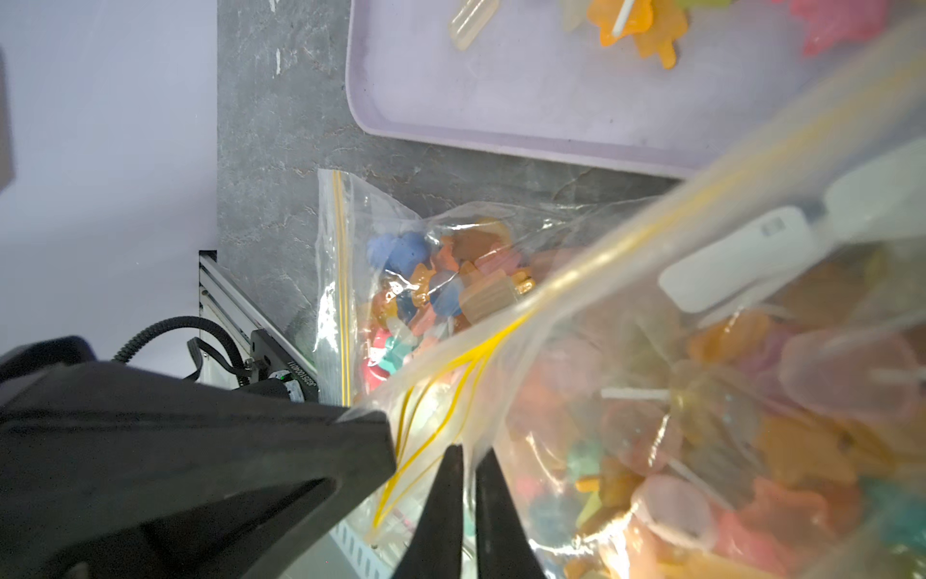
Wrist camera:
My fingers reach the ziploc bag seen at (x=692, y=392) once I move sixty-nine millimetres to the right, sixteen millimetres up and twelve millimetres forward.
